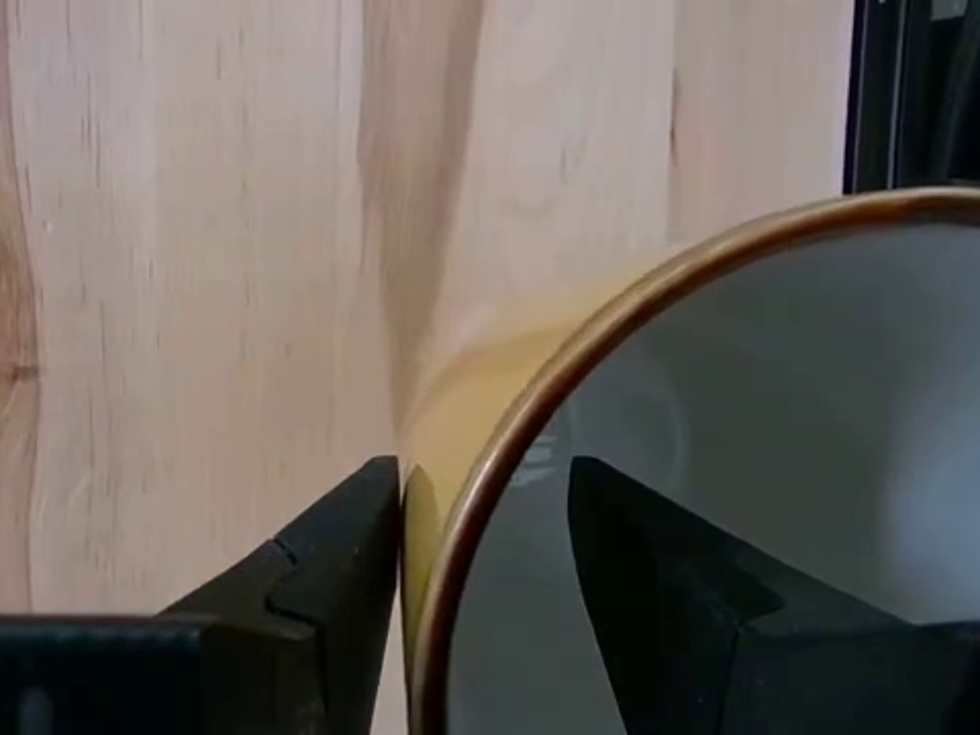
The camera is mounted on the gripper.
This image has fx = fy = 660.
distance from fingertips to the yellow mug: 6.5 cm
